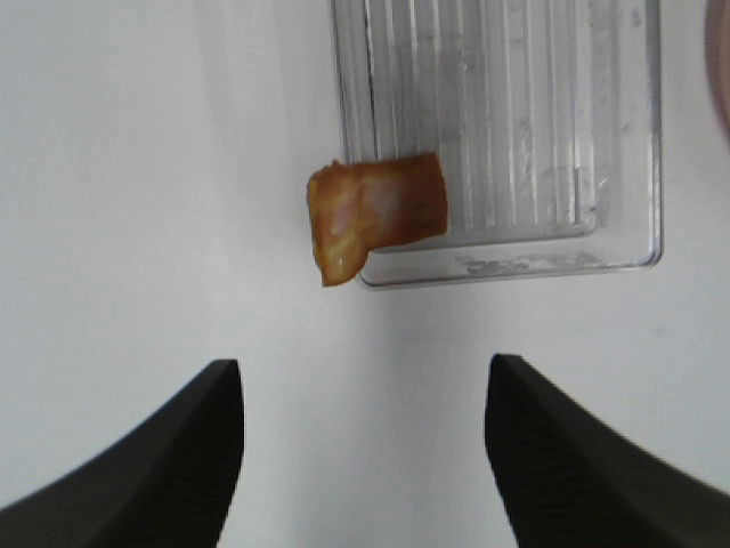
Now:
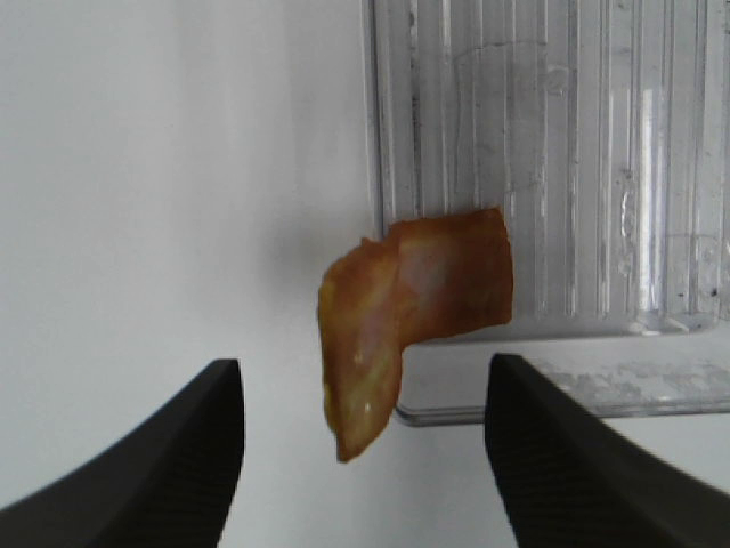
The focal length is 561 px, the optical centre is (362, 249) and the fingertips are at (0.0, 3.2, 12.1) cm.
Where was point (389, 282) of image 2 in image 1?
[353, 192]
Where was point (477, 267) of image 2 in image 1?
[420, 195]
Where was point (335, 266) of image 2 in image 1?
[316, 173]
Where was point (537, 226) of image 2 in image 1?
[463, 165]
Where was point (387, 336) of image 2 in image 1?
[352, 225]
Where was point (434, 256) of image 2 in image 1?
[389, 188]
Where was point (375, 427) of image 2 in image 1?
[346, 274]
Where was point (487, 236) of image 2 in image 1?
[427, 173]
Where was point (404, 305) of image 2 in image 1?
[368, 220]
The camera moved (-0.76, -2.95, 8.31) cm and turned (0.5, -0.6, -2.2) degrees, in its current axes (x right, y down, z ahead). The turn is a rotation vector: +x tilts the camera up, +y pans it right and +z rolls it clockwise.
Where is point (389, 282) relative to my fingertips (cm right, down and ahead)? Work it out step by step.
Same point in image 1: (353, 192)
Lens distortion: small
Without the rotation = (353, 192) rotated by (-0.5, 0.6, 2.2) degrees = (361, 197)
Parallax in y = 197 - 282 = -85 px
Pixels from centre = 197 - 249 = -52 px
Depth = (focal length * move down - pixels from centre * move ahead) / parallax = (561 * (-2.95) - (-52) * 8.31) / (-85) = (-1654.95 - (-432.12)) / (-85) = -1222.83 / (-85) = 14.4 cm
Right of the camera = (x - centre x) * depth / focal length = (389 - 362) * 14.4 / 561 = 0.7 cm
Down from the camera = (y - centre y) * depth / focal length = (282 - 249) * 14.4 / 561 = 0.8 cm
Offset = (right, down, depth) - fingertips = (0.7, 0.8, 14.4) - (0.0, 3.2, 12.1) = (0.7, -2.4, 2.3) cm
Between the fingers? no
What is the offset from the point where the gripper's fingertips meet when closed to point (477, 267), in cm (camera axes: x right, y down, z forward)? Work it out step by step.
Same point in image 1: (420, 195)
Lens distortion: small
Without the rotation = (420, 195) rotated by (-0.5, 0.6, 2.2) degrees = (428, 202)
Parallax in y = 202 - 267 = -65 px
Pixels from centre = 202 - 249 = -47 px
Depth = (focal length * move down - pixels from centre * move ahead) / parallax = (561 * (-2.95) - (-47) * 8.31) / (-65) = (-1654.95 - (-390.57)) / (-65) = -1264.38 / (-65) = 19.5 cm
Right of the camera = (x - centre x) * depth / focal length = (477 - 362) * 19.5 / 561 = 4.0 cm
Down from the camera = (y - centre y) * depth / focal length = (267 - 249) * 19.5 / 561 = 0.6 cm
Offset = (right, down, depth) - fingertips = (4.0, 0.6, 19.5) - (0.0, 3.2, 12.1) = (4.0, -2.6, 7.4) cm
Between the fingers? no
